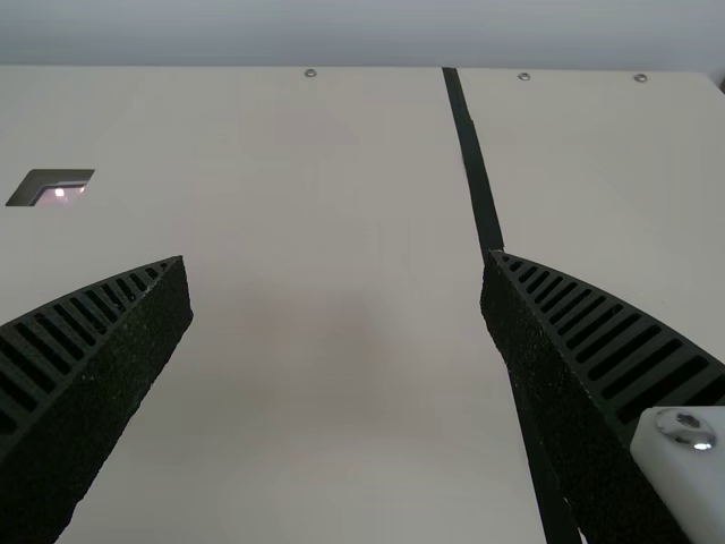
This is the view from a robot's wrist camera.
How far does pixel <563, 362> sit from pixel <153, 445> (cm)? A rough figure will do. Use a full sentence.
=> The distance separating pixel <153, 445> and pixel <563, 362> is roughly 26cm.
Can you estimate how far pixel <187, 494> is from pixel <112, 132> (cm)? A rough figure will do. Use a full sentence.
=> Pixel <112, 132> and pixel <187, 494> are 38cm apart.
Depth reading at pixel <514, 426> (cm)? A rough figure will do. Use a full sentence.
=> Looking through the camera, pixel <514, 426> is about 27cm away.
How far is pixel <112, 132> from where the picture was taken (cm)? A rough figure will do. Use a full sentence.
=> Pixel <112, 132> sits 46cm from the camera.
